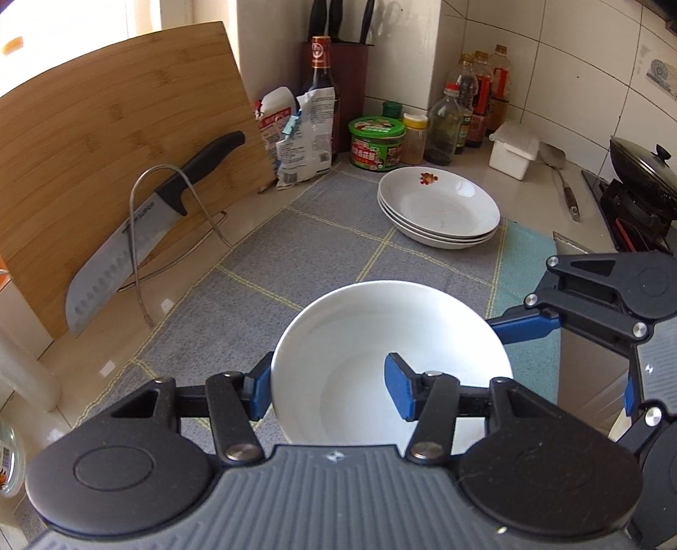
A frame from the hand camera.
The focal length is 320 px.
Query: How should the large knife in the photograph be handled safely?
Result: It should be grasped by its black handle, with the blade kept pointed away from people.
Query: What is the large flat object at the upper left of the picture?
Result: It is a wooden cutting board.
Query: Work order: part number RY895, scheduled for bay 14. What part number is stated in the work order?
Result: The part number stated is RY895.
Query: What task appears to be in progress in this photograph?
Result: A robotic gripper appears to be picking up or setting down a white dish on a kitchen counter.
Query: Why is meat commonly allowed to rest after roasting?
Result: Resting allows the juices to redistribute, so that the meat remains moist when it is carved.
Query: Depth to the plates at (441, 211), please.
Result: 44.0 cm
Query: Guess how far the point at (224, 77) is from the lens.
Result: 32.3 cm
